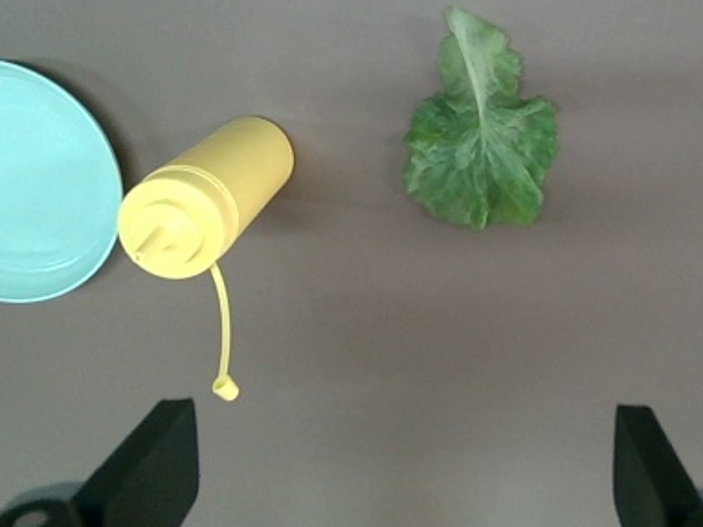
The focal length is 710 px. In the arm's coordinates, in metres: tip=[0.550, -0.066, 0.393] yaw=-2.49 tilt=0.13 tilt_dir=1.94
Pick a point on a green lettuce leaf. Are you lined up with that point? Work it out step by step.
Green lettuce leaf: at (481, 134)
Going straight down, the gripper lands at: (458, 118)
Offset right in the picture ≈ 0.018 m
Offset up in the picture ≈ -0.011 m
Picture right, in the arm's axes = (cos(yaw), sin(yaw)) = (cos(-2.49), sin(-2.49)) = (-0.795, -0.606)
Picture up, in the arm's axes = (-sin(yaw), cos(yaw)) = (0.606, -0.795)
Move = offset right · picture right + offset up · picture up = 0.018 · (-0.795, -0.606) + (-0.011) · (0.606, -0.795) = (-0.021, -0.002) m
New position = tip + move = (0.550, -0.066) + (-0.021, -0.002) = (0.529, -0.068) m
Length of the move = √((-0.021)² + (-0.002)²) = 0.021 m
Lined up (within 0.02 m)? 0.021 ≥ 0.02, so no
